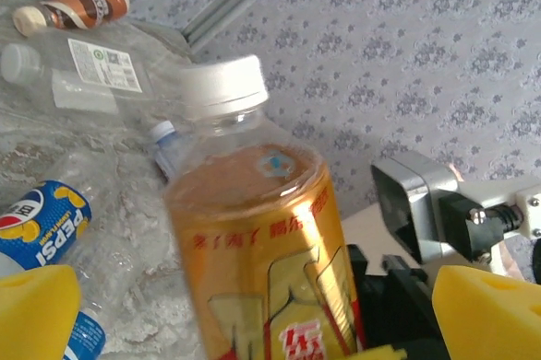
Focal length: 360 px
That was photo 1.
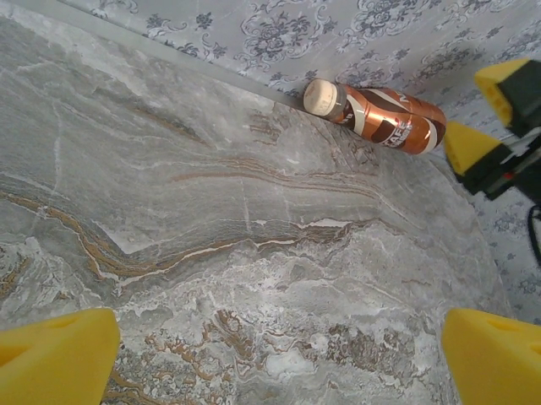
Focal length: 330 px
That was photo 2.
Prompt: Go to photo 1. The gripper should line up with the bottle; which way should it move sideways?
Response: Left

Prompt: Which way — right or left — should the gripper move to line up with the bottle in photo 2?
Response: Right

